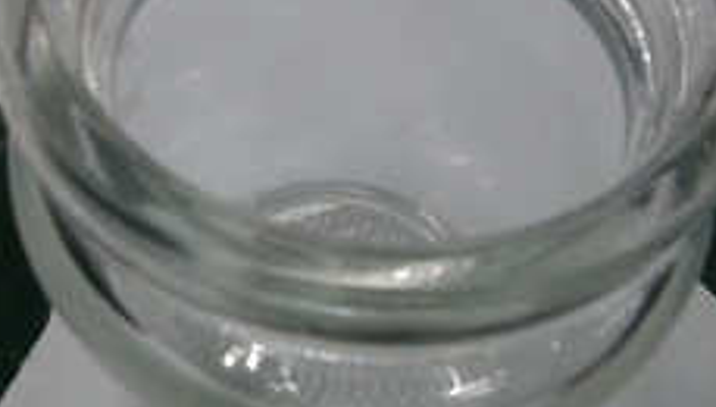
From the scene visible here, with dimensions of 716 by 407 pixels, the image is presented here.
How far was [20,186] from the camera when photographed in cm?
7.7

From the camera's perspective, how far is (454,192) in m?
0.16

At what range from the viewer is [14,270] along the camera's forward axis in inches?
3.07

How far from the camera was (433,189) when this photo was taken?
0.16m

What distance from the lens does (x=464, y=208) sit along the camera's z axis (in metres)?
0.16

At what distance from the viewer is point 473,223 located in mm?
155

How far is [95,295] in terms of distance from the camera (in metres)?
0.08

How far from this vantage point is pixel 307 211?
0.15 metres
